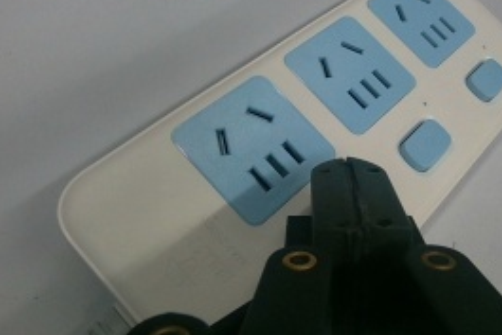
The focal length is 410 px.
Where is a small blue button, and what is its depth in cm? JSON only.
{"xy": [425, 144], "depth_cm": 12.8}
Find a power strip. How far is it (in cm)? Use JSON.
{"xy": [394, 86], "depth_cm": 13.5}
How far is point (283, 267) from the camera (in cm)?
7.0
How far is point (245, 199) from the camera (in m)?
0.107
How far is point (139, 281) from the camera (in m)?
0.094
